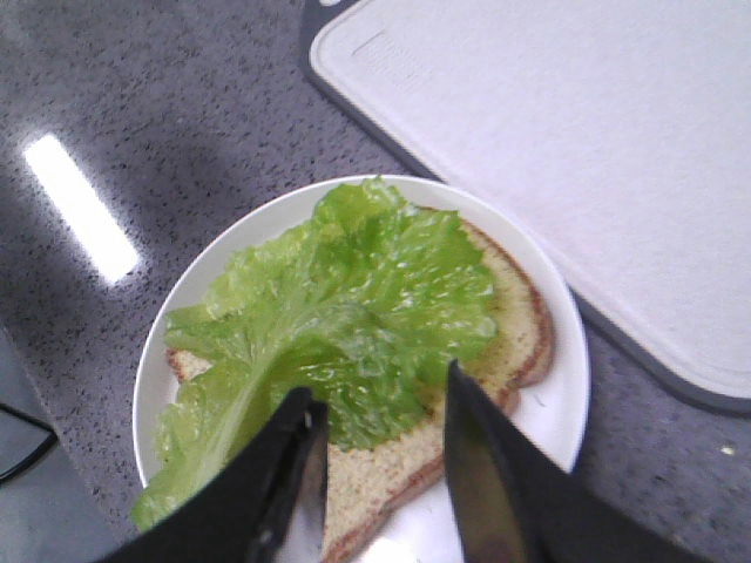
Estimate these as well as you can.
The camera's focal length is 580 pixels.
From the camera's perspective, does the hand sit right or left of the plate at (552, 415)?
left

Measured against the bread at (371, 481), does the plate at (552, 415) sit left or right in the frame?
right

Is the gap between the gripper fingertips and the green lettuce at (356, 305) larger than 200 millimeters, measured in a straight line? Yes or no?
no

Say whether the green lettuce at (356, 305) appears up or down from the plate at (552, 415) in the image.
up

